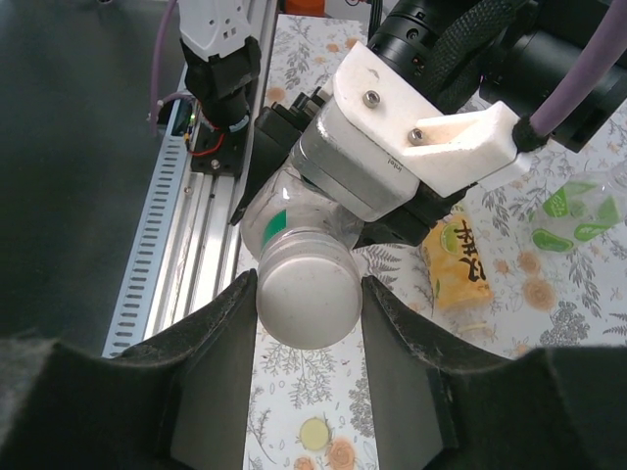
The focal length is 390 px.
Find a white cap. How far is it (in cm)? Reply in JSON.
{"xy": [307, 304], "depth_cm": 13.8}
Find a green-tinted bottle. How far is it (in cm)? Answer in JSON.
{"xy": [578, 211], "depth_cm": 41.4}
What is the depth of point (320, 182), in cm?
14.0
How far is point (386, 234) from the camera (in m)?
0.21
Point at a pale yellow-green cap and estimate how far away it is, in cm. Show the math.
Location: (313, 431)
Opposite edges: (300, 439), (328, 429)
Size in the image = √((328 − 300)² + (439 − 429)²) = 30 px
Physical size ≈ 3.1 cm
Distance = focal length × physical size / size in the image = 390 × 3.1 / 30 = 40.3 cm
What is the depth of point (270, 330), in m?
0.14
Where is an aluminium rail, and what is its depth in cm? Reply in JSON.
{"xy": [202, 245], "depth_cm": 48.9}
